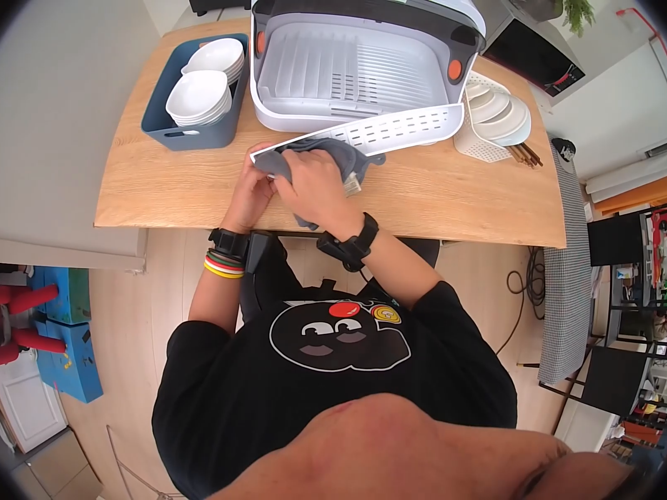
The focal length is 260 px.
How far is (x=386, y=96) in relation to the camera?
0.434m

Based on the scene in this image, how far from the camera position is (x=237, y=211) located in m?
0.354

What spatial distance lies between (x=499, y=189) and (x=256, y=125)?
541mm

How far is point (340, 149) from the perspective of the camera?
35.4 cm

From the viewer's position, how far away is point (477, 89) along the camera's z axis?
1.309 feet

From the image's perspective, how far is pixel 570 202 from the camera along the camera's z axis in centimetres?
95.2

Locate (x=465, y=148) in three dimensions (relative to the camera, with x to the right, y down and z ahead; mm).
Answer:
(276, -213, 456)

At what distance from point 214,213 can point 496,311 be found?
1647 millimetres

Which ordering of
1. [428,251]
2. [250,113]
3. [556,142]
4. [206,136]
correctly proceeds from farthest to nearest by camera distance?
[556,142] > [428,251] > [250,113] > [206,136]

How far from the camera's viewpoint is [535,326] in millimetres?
1394

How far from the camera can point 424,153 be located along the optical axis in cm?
46.3

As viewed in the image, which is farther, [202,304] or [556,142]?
[556,142]

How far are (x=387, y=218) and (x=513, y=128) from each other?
1.053ft

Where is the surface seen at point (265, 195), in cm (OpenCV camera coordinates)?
(-11.1, -8.9, 40.2)

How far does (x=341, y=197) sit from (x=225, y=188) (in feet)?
0.693

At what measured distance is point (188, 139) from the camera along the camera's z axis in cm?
34.8

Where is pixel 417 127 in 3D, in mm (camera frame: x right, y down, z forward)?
(145, -210, 386)

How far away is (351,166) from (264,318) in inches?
9.58

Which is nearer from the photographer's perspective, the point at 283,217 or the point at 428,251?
the point at 283,217

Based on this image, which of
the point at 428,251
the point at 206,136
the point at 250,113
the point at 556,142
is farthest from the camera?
the point at 556,142

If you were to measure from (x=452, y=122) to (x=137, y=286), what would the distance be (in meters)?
1.563

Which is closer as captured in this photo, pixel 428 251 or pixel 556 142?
pixel 428 251

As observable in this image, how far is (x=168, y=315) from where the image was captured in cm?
114.2
